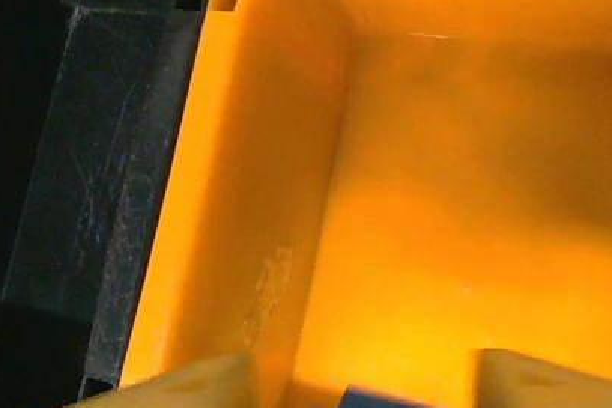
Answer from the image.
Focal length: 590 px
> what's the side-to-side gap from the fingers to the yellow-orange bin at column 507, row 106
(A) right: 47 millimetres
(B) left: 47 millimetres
A
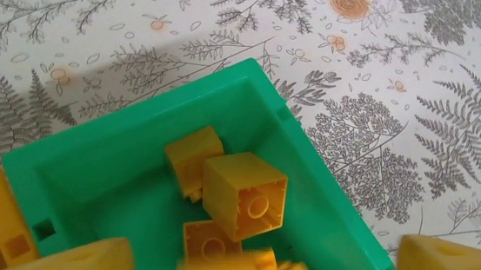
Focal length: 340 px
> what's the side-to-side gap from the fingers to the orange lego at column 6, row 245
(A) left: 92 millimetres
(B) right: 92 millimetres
A
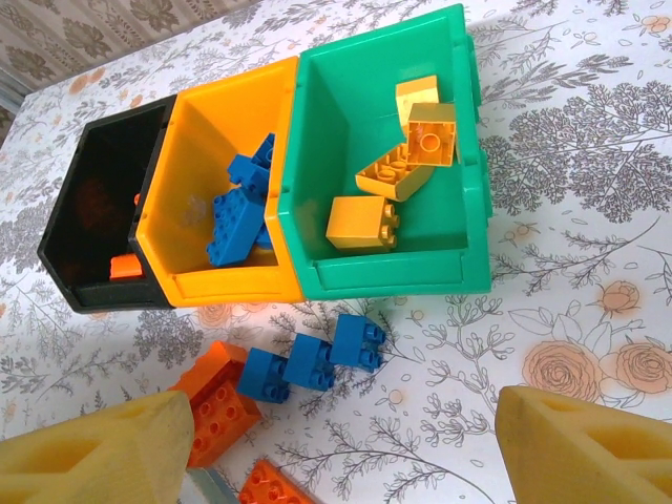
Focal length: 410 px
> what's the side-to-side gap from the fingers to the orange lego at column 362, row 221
Right: 16 millimetres
